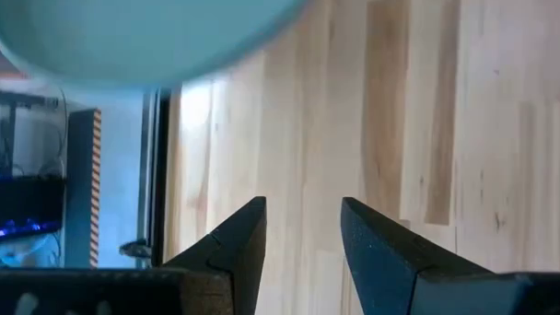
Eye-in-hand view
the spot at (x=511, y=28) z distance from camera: 0.256 m.
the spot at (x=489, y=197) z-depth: 0.260 m.
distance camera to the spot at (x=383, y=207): 0.309 m.
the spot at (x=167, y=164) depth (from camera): 0.491 m.
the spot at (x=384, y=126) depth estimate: 0.311 m.
